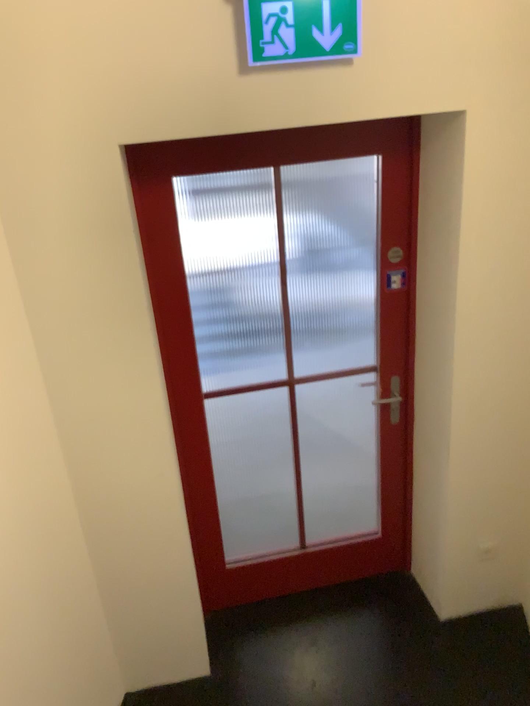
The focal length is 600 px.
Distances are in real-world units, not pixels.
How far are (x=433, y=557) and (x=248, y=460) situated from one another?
154cm

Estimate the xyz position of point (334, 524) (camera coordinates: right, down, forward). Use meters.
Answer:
(0.38, 0.98, 3.37)

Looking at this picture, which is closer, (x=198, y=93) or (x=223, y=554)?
(x=198, y=93)

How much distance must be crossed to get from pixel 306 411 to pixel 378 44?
94.6 inches

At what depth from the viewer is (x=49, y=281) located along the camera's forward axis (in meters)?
1.74

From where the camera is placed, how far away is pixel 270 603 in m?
2.80

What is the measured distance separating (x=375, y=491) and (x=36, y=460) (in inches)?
84.1

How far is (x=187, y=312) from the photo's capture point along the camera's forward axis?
2.26 meters

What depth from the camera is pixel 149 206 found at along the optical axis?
2.04 m

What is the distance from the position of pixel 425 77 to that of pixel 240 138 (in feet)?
2.01

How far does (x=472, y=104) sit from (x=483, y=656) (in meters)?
2.14

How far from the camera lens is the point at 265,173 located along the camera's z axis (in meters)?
2.08

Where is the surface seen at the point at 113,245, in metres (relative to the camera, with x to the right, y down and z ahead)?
(-0.45, -0.31, 1.74)

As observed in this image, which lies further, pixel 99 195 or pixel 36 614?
pixel 36 614

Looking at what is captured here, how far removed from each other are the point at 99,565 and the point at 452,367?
1.47 metres

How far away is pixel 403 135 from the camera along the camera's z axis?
6.90ft

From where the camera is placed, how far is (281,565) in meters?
2.79

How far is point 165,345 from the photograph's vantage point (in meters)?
2.23

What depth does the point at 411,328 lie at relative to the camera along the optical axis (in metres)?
2.40

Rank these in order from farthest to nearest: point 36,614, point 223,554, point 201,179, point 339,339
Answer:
point 339,339
point 223,554
point 201,179
point 36,614

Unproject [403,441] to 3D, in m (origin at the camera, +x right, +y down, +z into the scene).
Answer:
(0.60, 0.39, 2.60)

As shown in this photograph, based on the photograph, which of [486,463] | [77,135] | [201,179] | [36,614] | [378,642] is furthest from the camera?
[378,642]

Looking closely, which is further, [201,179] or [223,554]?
[223,554]
